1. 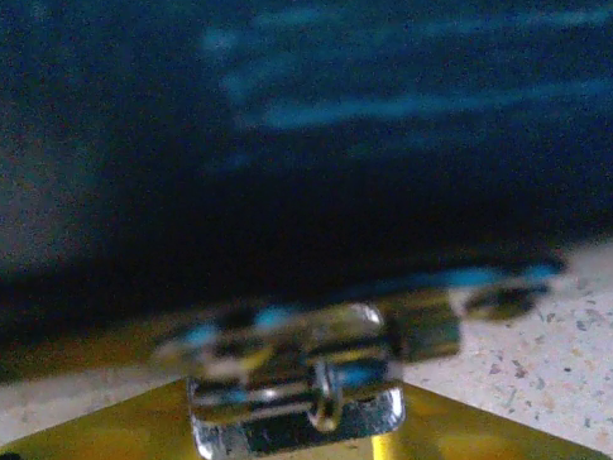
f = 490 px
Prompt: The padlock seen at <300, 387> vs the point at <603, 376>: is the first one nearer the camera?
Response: Yep

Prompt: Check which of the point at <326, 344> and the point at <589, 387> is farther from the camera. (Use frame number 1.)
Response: The point at <589, 387>

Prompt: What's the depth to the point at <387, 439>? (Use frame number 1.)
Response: 0.085 metres

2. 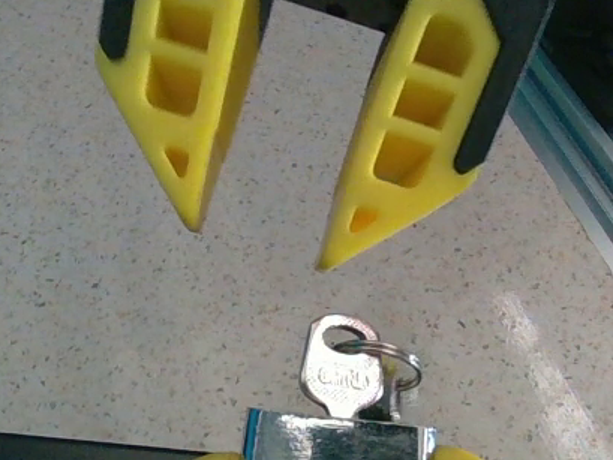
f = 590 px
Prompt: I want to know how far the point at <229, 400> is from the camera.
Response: 0.300 metres

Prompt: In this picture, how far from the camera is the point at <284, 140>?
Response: 0.400 metres

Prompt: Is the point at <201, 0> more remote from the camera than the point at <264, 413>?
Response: Yep

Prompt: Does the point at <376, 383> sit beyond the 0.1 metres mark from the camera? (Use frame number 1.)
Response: Nope

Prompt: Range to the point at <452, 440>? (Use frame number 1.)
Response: 0.070 metres

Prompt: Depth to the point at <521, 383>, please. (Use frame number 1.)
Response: 0.106 metres

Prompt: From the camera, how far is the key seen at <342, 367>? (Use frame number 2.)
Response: 0.093 metres

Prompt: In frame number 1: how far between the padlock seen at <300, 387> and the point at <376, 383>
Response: 0.010 metres

